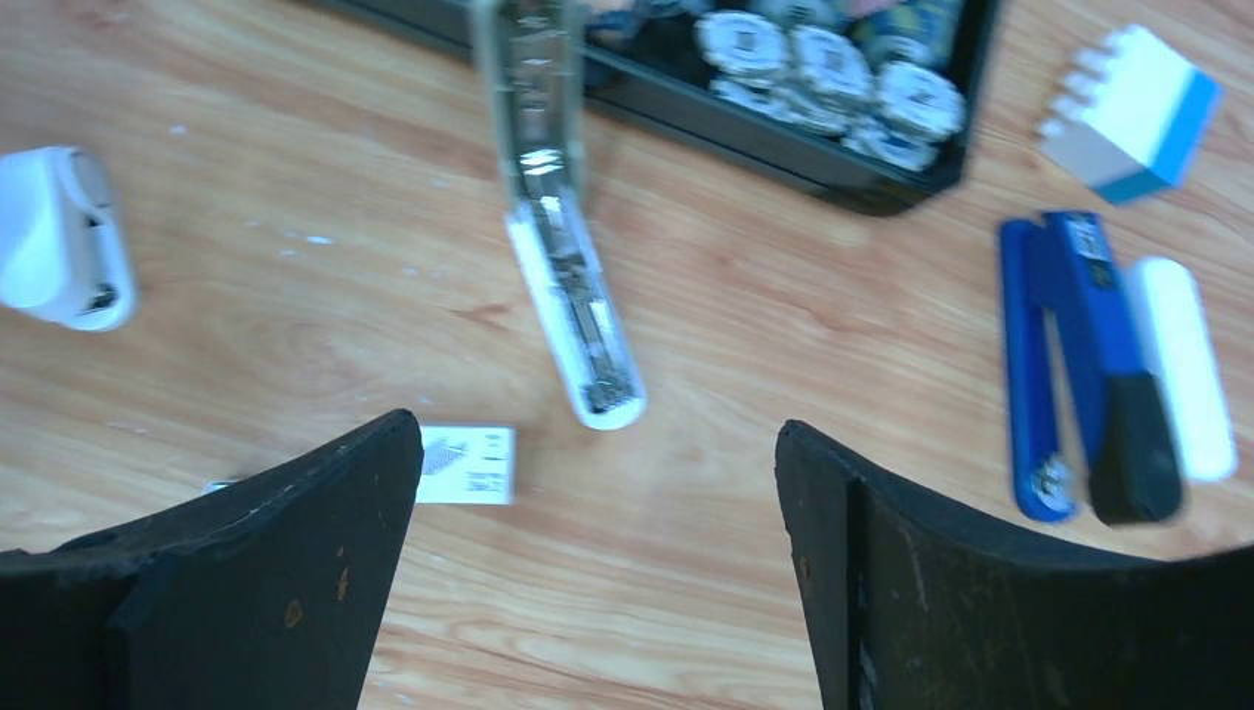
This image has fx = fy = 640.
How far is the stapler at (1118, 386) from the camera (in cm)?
28.5
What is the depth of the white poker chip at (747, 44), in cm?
28.0
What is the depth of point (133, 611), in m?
0.062
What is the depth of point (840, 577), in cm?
10.4
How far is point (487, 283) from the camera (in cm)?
27.4
